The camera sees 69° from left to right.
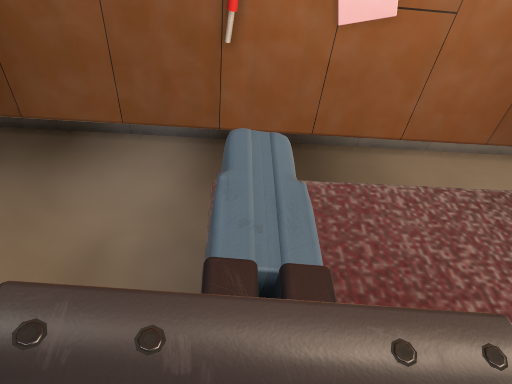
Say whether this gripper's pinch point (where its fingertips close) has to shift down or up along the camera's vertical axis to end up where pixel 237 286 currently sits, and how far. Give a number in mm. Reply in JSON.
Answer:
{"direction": "down", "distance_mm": 25}

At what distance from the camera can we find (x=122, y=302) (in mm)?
63

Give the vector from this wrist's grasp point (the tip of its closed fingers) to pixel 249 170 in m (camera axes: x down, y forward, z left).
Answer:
(0.000, -0.029, 0.000)

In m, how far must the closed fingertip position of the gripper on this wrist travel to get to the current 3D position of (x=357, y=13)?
0.394

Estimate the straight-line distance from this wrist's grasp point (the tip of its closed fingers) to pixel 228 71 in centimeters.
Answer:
39.6

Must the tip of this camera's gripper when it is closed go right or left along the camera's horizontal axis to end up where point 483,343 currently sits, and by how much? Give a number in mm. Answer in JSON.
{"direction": "right", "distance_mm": 44}

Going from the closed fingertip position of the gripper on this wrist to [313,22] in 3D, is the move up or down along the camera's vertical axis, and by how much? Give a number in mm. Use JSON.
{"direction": "up", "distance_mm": 198}

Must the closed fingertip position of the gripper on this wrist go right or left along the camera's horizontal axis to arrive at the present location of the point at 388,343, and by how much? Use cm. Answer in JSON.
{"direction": "right", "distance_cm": 2.5}

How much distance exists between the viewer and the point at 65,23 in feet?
1.464

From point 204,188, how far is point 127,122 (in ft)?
2.441

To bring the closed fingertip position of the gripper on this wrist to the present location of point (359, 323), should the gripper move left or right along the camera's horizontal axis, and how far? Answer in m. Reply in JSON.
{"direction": "right", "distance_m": 0.021}

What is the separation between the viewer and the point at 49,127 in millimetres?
1432

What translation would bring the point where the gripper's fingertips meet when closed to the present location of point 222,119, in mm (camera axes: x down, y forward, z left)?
(-99, 415, 47)

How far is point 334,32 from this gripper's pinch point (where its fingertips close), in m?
0.395

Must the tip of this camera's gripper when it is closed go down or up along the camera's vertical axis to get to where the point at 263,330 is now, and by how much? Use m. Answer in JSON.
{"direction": "down", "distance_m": 0.030}

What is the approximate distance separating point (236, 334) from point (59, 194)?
4.279ft

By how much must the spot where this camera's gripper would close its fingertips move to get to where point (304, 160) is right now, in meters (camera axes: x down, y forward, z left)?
(-0.115, 1.312, -0.189)

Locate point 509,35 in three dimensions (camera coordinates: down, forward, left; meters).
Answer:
(-0.197, 0.471, -0.318)

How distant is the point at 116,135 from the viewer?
4.751 ft

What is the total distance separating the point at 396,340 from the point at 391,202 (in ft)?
1.720
